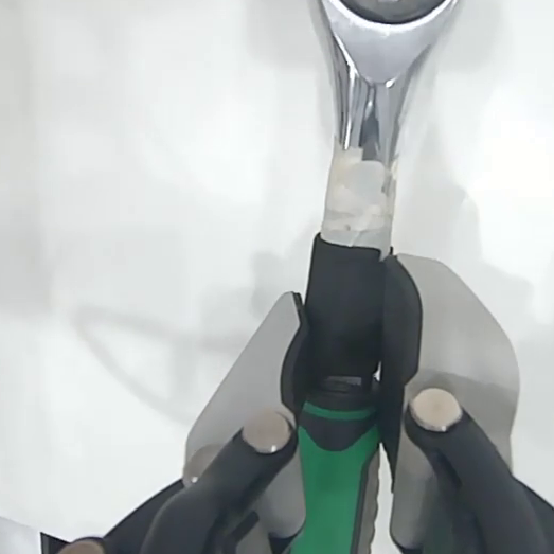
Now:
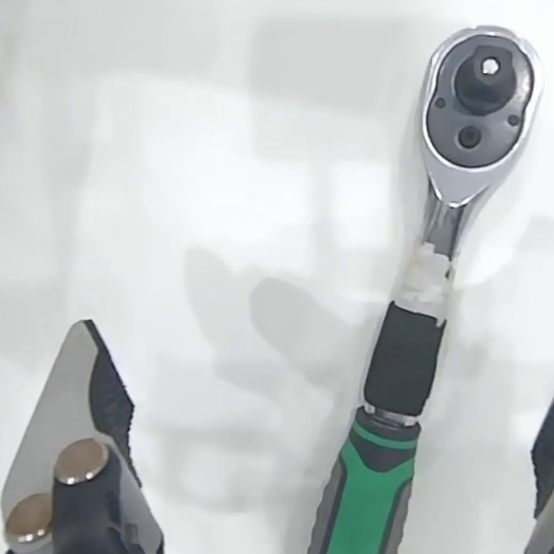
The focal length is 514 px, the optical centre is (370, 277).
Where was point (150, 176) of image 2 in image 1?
[95, 101]
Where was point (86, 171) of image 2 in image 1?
[32, 107]
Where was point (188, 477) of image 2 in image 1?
[195, 402]
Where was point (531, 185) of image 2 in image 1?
[502, 45]
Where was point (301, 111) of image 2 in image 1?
[234, 1]
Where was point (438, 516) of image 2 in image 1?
hidden
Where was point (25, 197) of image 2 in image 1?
out of view
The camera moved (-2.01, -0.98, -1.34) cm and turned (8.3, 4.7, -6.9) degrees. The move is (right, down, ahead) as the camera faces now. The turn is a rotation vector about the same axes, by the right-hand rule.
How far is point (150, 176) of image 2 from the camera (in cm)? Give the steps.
Match in image 1: (95, 101)
Lens distortion: too large to triangulate
Depth by eye ≈ 17.5 cm
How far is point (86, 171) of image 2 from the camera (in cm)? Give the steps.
Match in image 1: (32, 107)
Lens distortion: too large to triangulate
Depth by eye ≈ 17.8 cm
